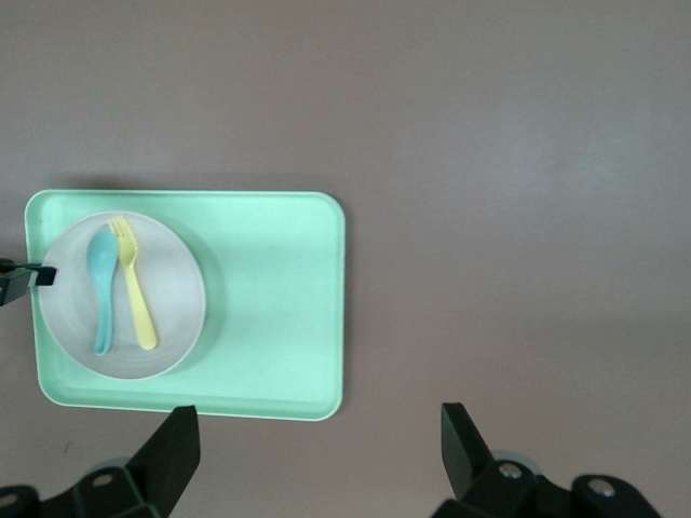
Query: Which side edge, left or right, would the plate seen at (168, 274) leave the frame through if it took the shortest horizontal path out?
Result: left
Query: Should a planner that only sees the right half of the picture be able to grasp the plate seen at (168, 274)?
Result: no
